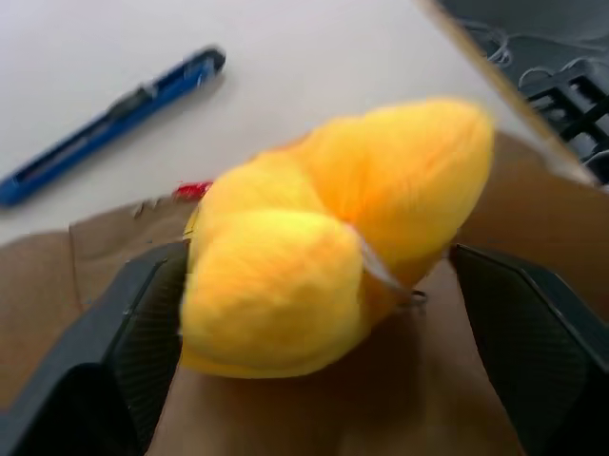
distance camera the spot at (290, 195)
[cm] 7.7 cm
depth of the spot at (42, 252) relative to the spot at (443, 197), how much more
[cm] 7.7 cm
How far does the camera sit from the spot at (557, 348) (cm)? 6.3 cm
How far off is the spot at (42, 252) from the spot at (442, 161) (cm)? 15.8 cm
distance camera the spot at (466, 289)
[cm] 9.5 cm
From where the camera is, is the spot at (442, 161) the more distant one compared to the spot at (94, 129)? Yes or no? no
